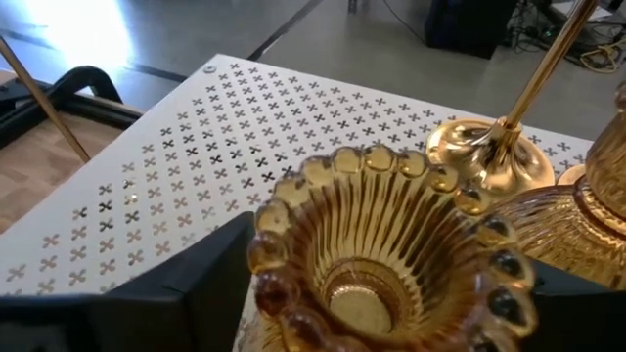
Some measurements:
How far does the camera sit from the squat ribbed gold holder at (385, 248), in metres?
approximately 0.094 m
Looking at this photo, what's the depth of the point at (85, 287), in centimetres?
approximately 12.7 cm
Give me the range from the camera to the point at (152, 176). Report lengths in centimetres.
approximately 16.7 cm
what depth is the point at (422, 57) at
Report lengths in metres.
approximately 2.184 m
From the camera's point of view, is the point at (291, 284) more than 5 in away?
no
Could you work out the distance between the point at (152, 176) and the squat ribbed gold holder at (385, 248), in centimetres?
approximately 13.0 cm
